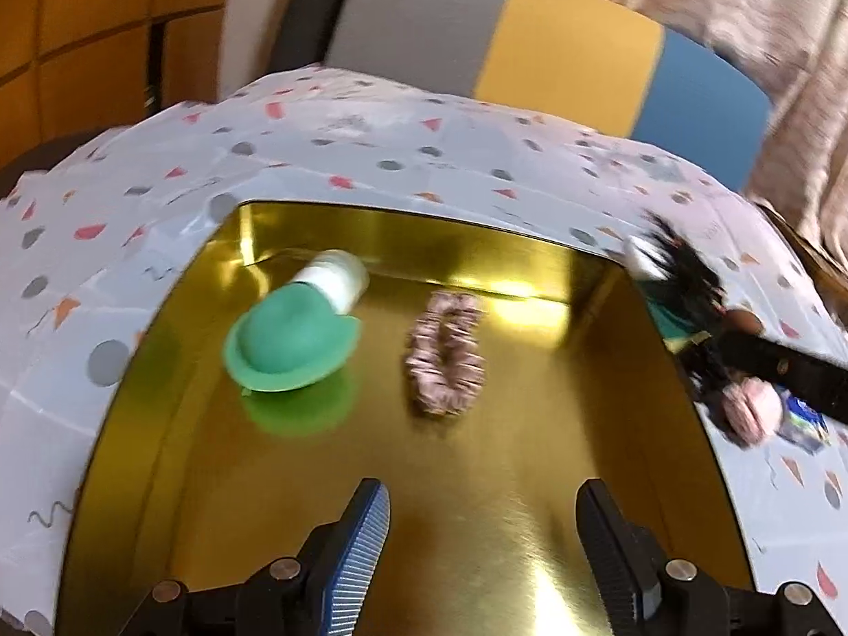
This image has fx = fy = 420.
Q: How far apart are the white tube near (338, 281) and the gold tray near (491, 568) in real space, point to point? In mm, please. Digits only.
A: 168
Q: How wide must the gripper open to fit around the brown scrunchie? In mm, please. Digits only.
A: 40
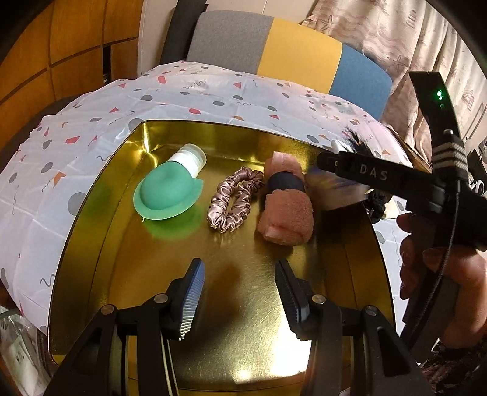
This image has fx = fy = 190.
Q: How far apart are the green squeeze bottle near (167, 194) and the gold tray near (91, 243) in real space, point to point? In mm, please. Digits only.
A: 87
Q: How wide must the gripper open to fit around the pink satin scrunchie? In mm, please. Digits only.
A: 38
